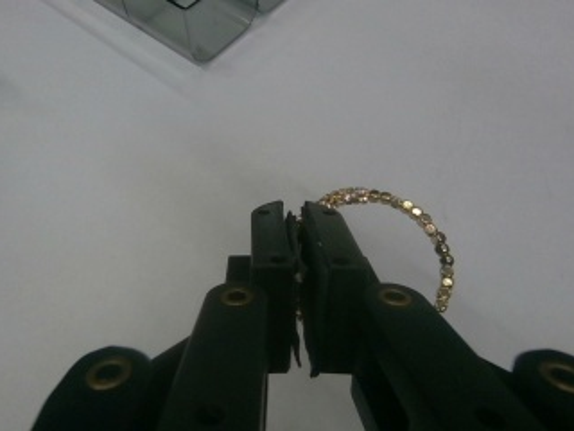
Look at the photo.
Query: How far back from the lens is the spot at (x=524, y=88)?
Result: ~251 millimeters
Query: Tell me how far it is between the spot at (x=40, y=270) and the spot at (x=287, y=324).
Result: ~159 millimeters
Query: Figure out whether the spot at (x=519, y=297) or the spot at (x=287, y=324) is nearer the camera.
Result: The spot at (x=287, y=324)
